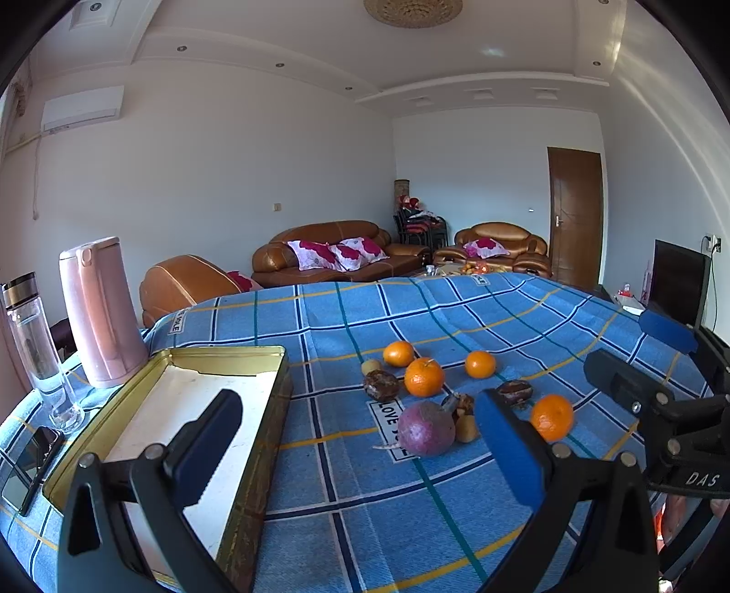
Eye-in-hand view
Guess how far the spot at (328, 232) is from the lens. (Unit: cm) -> 313.6cm
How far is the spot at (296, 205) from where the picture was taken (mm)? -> 3027mm
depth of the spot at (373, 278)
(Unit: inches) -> 107.1in
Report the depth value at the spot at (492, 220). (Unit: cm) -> 375.4cm
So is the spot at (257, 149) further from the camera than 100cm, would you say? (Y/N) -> Y
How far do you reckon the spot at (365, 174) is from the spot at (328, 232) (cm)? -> 141.7cm
